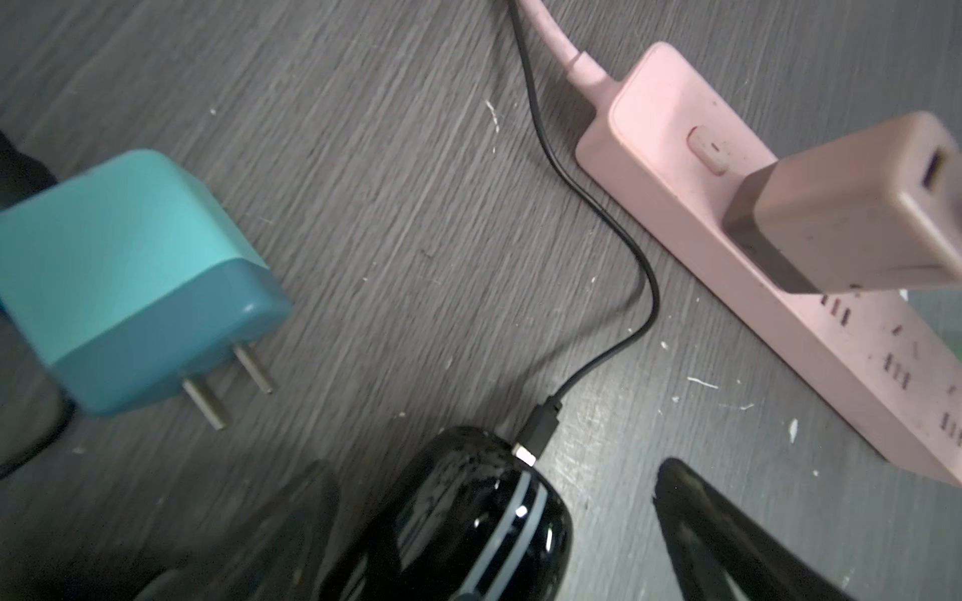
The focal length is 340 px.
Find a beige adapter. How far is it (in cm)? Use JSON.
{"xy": [847, 218], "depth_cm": 9.1}
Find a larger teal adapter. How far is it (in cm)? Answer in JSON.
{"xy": [142, 291], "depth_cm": 7.2}
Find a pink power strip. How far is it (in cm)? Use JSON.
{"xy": [669, 148], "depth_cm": 12.0}
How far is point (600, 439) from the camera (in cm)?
12.9
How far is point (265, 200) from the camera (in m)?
0.105
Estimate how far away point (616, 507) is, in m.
0.128
